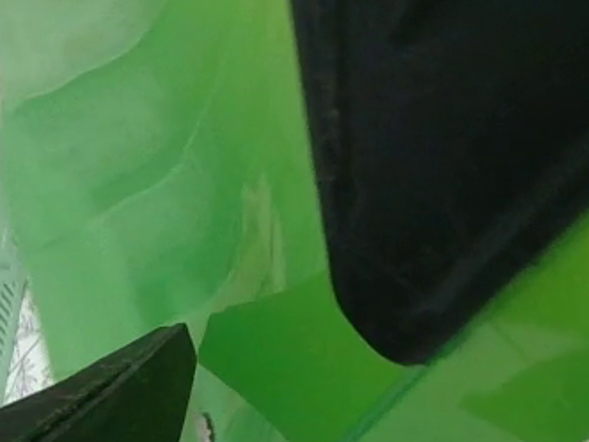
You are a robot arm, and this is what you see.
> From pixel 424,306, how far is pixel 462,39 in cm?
2.7
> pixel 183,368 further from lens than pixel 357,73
Yes.
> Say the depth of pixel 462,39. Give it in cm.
6.0
